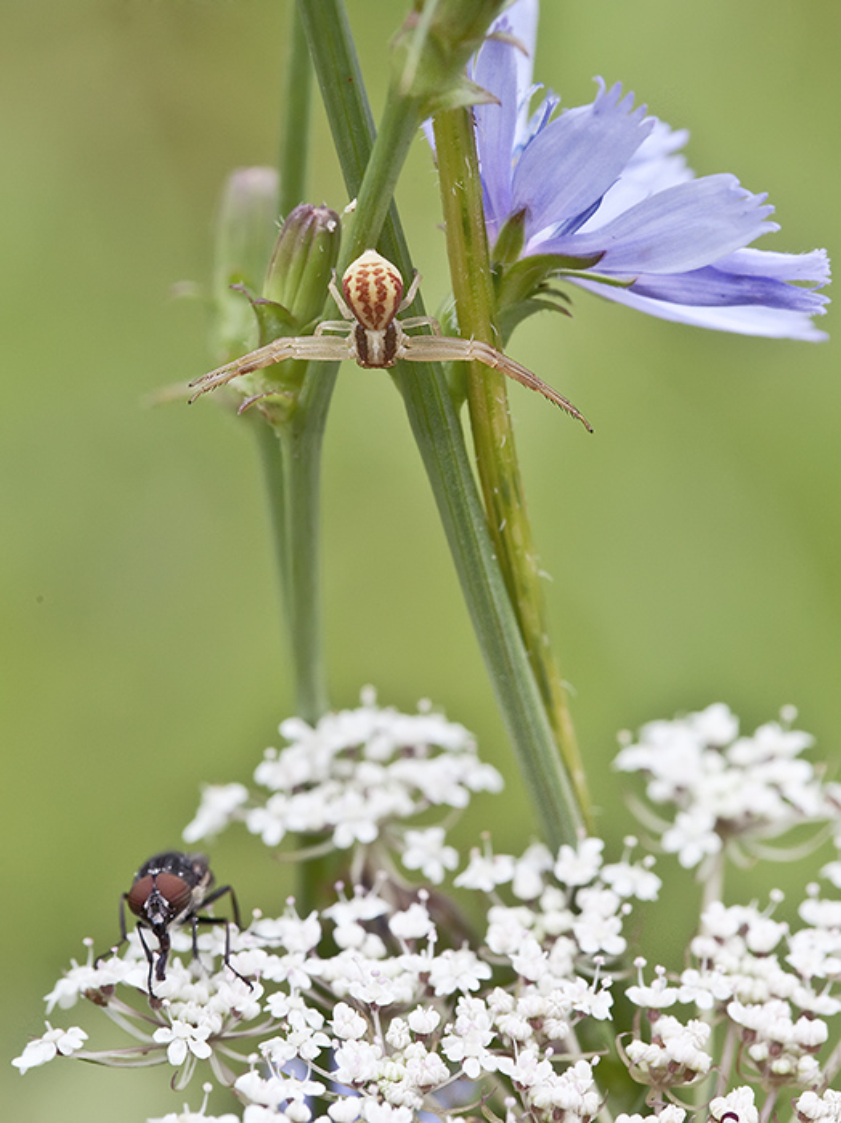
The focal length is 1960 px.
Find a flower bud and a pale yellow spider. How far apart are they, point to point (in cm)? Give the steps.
Flower bud: pixel (241, 252), depth ≈ 11.5 cm
Pale yellow spider: pixel (379, 334), depth ≈ 8.8 cm
Difference across the image ≈ 1.2 cm
Depth difference = 11.5 − 8.8 = 2.7 cm
Total distance = √(difference across the image² + depth difference²) = √(1.2² + 2.7²) = 3.0 cm
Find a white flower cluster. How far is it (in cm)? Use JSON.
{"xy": [387, 998], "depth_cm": 9.4}
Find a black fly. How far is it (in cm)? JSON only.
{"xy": [174, 905], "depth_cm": 9.9}
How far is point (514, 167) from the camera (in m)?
0.094
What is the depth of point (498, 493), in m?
0.094
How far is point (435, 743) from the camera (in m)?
0.119
